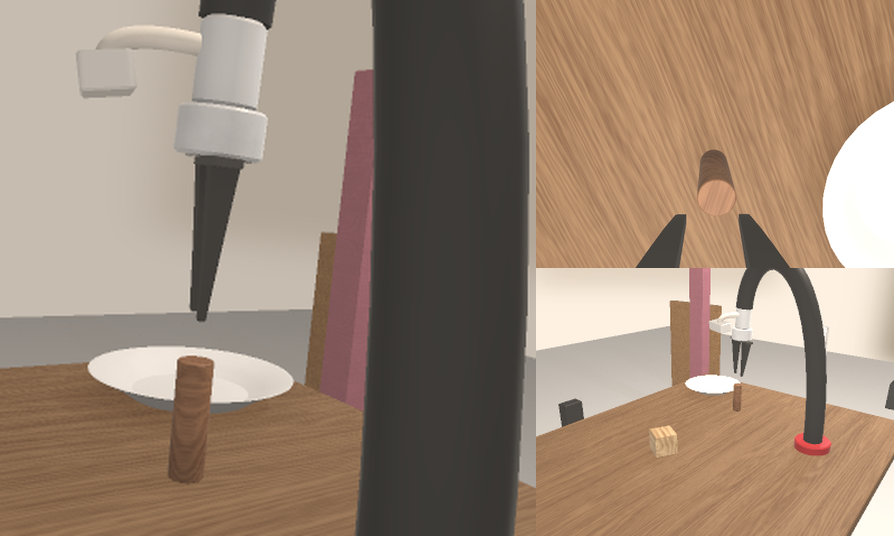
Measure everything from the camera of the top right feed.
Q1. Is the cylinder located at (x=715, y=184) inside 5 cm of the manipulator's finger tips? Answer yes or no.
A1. Yes.

